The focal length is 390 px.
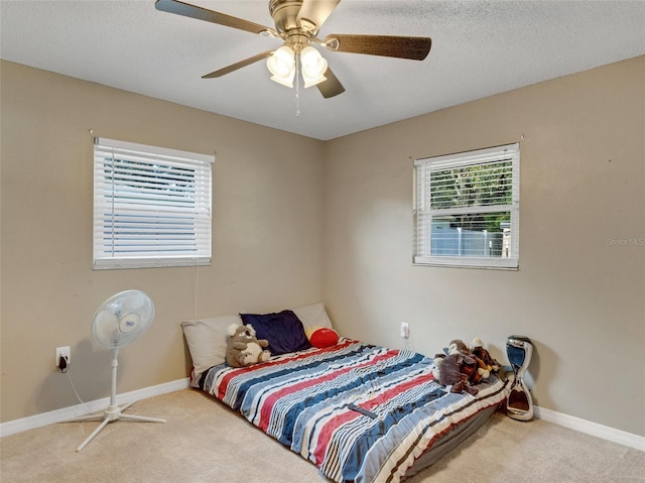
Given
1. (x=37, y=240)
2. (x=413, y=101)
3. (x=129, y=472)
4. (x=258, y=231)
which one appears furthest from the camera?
(x=258, y=231)

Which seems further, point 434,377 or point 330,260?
point 330,260

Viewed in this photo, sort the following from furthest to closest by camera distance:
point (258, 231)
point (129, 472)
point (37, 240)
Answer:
point (258, 231) → point (37, 240) → point (129, 472)

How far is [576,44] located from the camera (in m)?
2.23

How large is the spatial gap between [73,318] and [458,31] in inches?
121

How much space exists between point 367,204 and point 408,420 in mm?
2205

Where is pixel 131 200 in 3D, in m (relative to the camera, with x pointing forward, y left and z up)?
(2.98, 1.47, 0.32)

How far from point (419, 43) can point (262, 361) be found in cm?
255

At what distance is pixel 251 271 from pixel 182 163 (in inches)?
45.6

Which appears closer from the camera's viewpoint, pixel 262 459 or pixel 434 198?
pixel 262 459

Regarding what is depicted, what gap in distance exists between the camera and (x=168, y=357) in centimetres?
317

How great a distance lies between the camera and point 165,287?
124 inches

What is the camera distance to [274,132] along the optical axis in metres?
3.89

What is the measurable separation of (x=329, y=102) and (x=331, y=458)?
2552 mm

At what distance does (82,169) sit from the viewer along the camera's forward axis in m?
2.75

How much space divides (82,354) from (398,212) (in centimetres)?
280

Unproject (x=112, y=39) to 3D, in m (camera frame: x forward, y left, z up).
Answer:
(2.21, 1.20, 1.16)

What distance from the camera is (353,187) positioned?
4.03m

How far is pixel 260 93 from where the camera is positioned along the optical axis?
9.75 ft

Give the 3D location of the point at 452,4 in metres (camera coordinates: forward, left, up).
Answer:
(1.87, -0.63, 1.15)

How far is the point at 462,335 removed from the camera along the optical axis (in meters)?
3.14

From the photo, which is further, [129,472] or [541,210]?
[541,210]

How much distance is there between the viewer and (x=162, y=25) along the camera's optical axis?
207 centimetres
